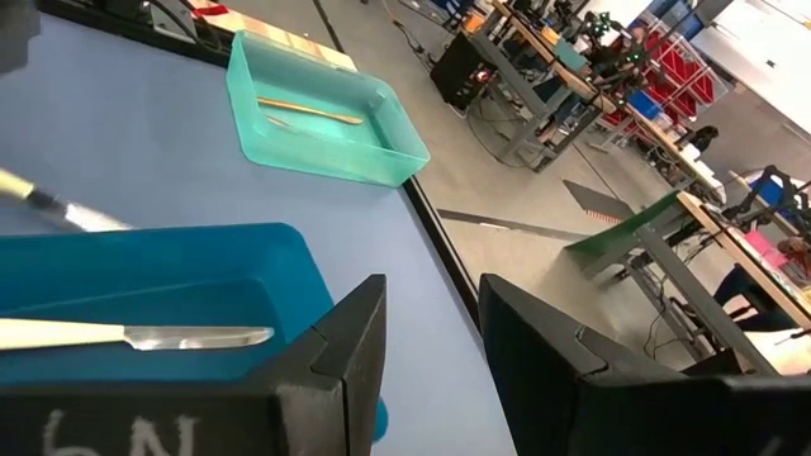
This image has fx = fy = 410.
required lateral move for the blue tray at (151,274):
Left
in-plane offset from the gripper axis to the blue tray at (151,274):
Left 8 inches, then down 4 inches
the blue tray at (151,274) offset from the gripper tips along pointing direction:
7 inches
